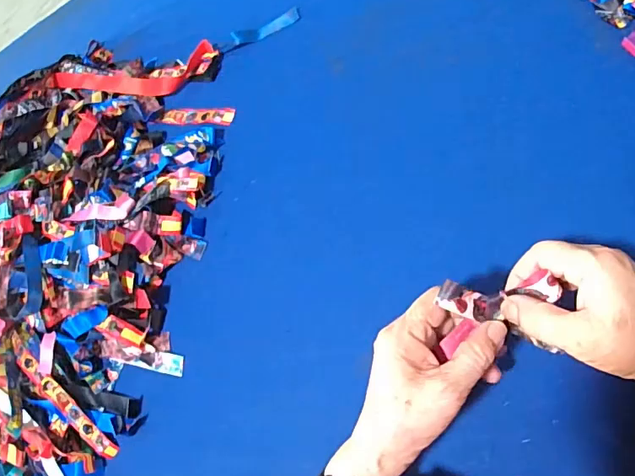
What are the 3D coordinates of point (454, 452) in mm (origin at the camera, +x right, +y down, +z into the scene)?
(103, 171, 376)

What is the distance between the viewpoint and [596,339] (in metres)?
0.274

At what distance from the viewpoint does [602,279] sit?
28.0 centimetres

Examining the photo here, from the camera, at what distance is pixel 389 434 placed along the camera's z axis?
0.319 m

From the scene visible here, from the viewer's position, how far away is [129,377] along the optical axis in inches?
20.41

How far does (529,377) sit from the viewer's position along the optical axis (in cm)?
37.1

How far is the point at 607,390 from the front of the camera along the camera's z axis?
0.345 metres

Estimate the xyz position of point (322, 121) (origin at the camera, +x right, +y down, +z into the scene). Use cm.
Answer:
(0.2, -12.3, 54.0)

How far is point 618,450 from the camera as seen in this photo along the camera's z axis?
0.324m

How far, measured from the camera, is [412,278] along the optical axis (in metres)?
0.452

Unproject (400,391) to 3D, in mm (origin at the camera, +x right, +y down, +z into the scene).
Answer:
(51, 98, 319)

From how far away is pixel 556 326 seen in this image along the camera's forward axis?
297 mm
